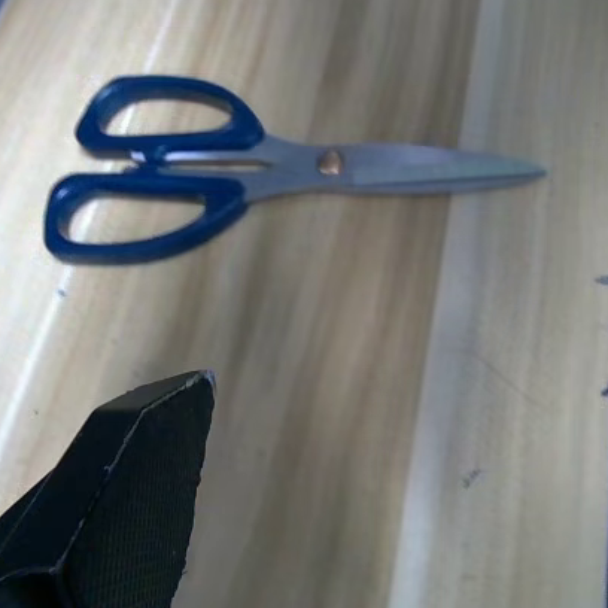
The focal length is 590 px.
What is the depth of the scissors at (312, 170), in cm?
22.0
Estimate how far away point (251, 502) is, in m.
0.182
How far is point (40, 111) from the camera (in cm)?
25.5
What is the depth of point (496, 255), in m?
0.197
